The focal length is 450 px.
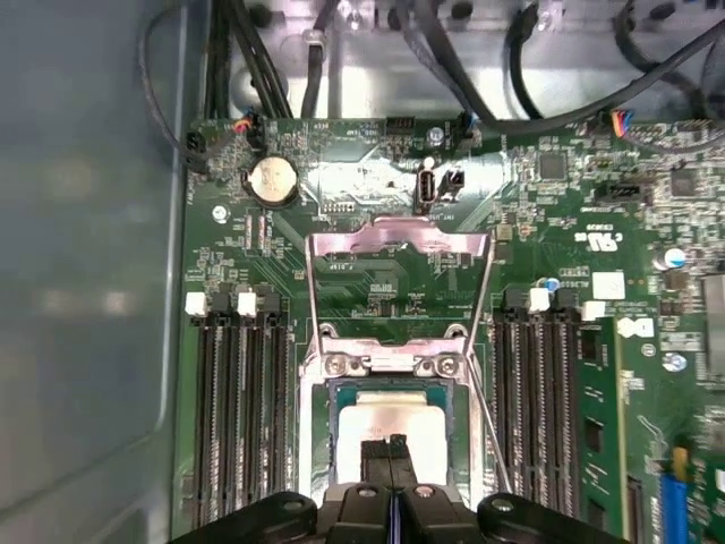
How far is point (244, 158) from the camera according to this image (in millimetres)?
200

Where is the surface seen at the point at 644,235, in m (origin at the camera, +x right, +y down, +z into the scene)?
(0.125, -0.018, 0.196)

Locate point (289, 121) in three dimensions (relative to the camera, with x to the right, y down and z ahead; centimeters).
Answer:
(-3.2, -7.0, 20.3)

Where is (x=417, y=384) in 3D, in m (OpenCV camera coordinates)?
(0.023, 0.044, 0.184)

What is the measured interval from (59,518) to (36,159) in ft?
0.315

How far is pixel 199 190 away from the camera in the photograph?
0.653 ft

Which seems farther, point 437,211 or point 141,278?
point 437,211

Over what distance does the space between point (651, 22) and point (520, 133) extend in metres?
0.106

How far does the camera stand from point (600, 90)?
0.710 ft

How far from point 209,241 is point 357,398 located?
0.093 metres

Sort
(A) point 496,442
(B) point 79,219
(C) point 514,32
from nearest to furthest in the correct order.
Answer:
1. (B) point 79,219
2. (A) point 496,442
3. (C) point 514,32

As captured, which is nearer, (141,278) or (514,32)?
(141,278)

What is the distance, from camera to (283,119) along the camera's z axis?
203 mm

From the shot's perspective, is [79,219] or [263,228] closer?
[79,219]

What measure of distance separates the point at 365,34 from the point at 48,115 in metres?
0.156

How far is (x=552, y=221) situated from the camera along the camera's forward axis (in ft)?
0.644

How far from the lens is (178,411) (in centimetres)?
18.7

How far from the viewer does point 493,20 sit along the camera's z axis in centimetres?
22.0

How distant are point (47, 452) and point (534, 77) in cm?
24.1

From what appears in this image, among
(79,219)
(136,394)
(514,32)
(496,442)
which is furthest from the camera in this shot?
(514,32)

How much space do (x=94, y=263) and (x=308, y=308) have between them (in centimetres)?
8.3

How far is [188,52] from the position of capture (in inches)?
8.03

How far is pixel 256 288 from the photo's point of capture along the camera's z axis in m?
0.194
